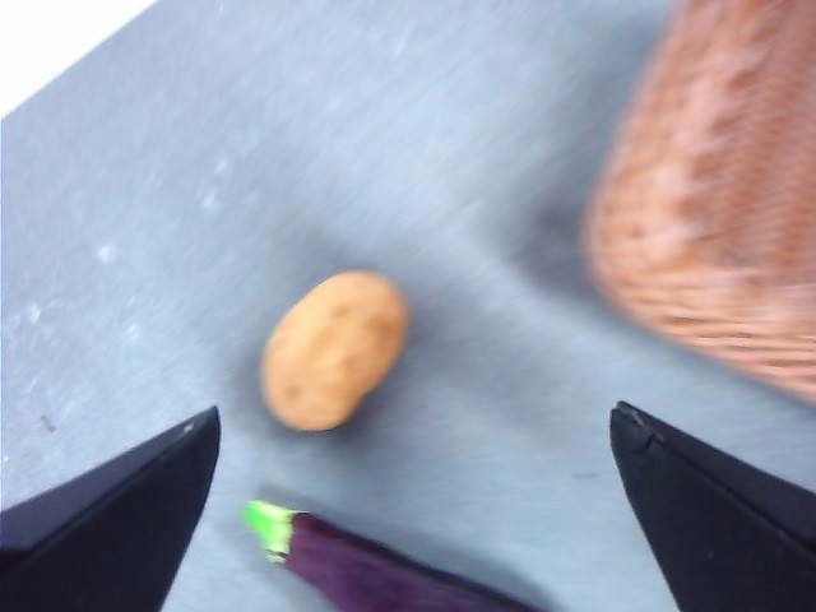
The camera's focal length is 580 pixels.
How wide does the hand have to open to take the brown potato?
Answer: approx. 6.2 cm
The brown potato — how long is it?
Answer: approx. 9.5 cm
